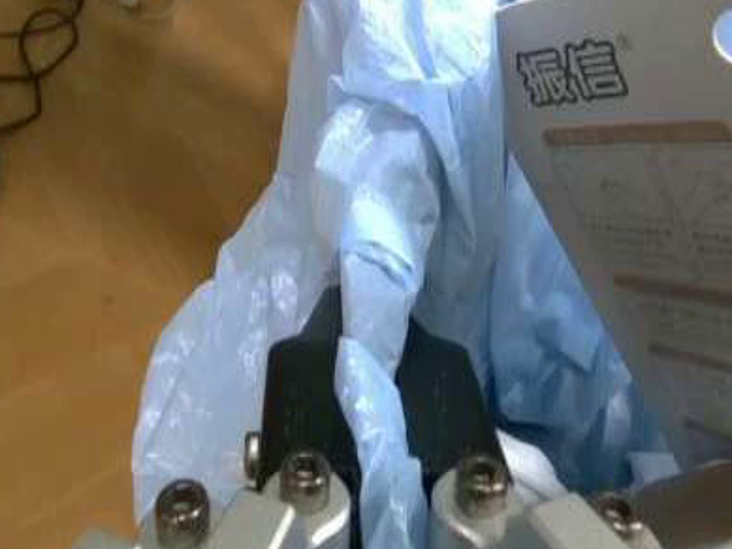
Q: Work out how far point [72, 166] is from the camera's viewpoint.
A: 1017 mm
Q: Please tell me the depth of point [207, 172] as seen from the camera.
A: 1159 mm
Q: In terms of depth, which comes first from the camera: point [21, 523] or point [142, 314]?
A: point [21, 523]
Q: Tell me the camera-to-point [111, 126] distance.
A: 1100 mm
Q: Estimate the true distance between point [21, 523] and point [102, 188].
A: 466 mm
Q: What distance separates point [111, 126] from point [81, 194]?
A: 146 mm
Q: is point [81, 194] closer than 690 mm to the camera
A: no
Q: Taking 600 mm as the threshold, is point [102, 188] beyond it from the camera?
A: yes
